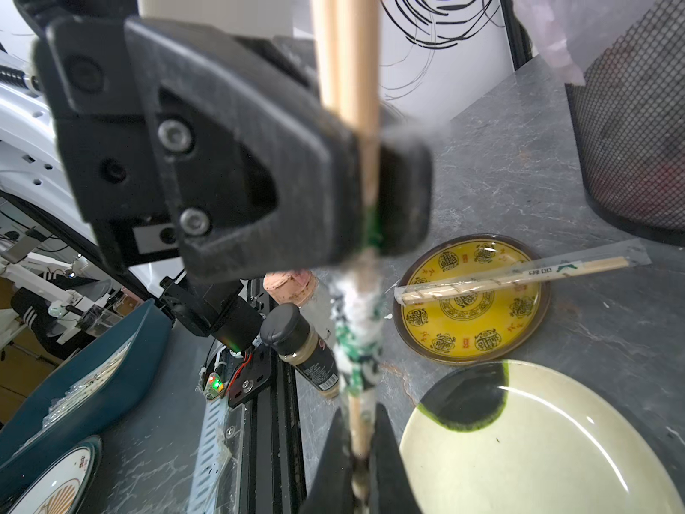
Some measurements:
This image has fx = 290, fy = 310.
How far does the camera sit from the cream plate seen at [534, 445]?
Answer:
It's roughly 182 mm from the lens.
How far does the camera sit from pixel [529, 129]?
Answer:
It's roughly 430 mm from the lens.
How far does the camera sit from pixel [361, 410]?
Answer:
It's roughly 66 mm from the lens.
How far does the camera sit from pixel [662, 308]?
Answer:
It's roughly 193 mm from the lens.
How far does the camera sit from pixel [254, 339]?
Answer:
It's roughly 430 mm from the lens.
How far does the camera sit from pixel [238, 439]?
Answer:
It's roughly 334 mm from the lens.
